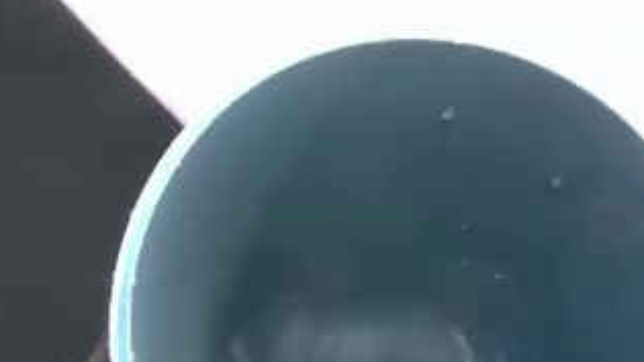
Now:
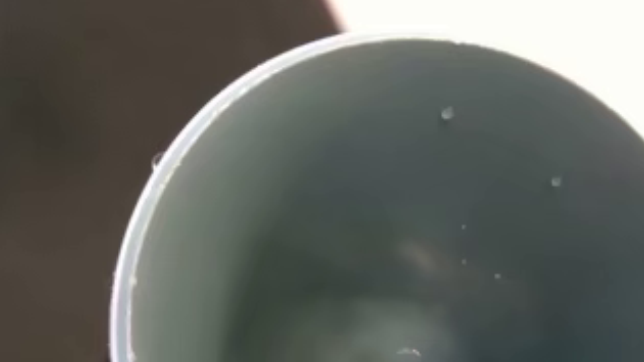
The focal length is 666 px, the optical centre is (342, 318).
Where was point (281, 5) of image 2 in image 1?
[29, 44]
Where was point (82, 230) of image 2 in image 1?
out of view
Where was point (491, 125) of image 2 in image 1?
on the gripper
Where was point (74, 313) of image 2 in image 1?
out of view
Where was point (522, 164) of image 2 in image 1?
on the gripper
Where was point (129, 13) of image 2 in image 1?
out of view
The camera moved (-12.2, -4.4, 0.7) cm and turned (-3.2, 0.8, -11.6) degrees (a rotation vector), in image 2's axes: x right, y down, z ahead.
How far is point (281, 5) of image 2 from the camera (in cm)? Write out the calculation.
Same point in image 1: (29, 44)
Lens distortion: small
Corrected for the turn = (29, 44) rotated by (3.2, -0.8, 11.6) degrees = (76, -63)
Parallax in x = 76 − 281 = -205 px
Pixels from centre = 76 − 342 = -266 px
Depth = (focal length × move right − pixels from centre × move ahead) / parallax = (666 × (-12.2) − (-266) × 0.7) / (-205) = (-8125.2 − (-186.2)) / (-205) = -7939 / (-205) = 38.7 cm
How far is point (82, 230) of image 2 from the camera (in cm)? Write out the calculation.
Same point in image 1: out of view, so can't triangulate
Depth ≈ 28.0 cm
